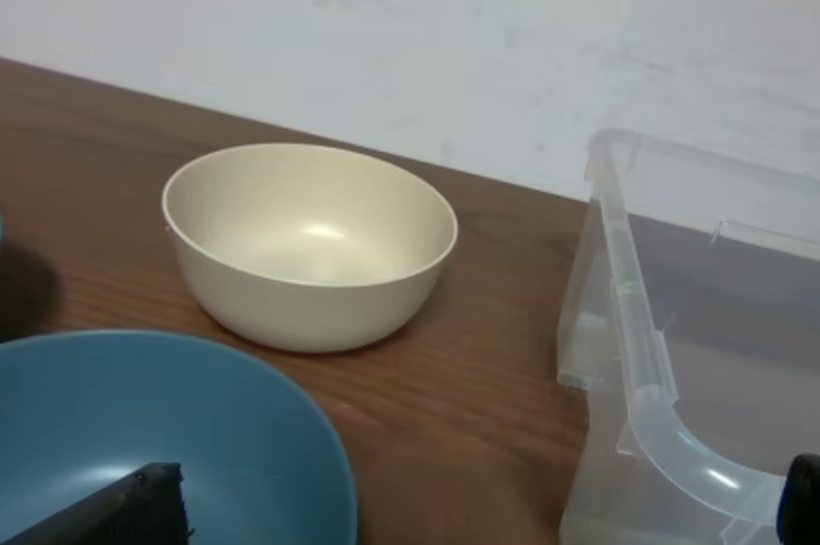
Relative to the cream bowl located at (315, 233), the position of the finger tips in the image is lower.
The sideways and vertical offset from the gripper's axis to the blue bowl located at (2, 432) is 0.182 metres left and 0.090 metres down.
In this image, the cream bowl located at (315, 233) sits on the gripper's left.
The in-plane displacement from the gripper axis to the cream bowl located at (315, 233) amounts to 0.109 metres left and 0.096 metres down.
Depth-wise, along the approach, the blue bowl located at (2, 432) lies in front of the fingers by 0.118 metres.
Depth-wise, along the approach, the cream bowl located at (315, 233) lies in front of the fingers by 0.335 metres.
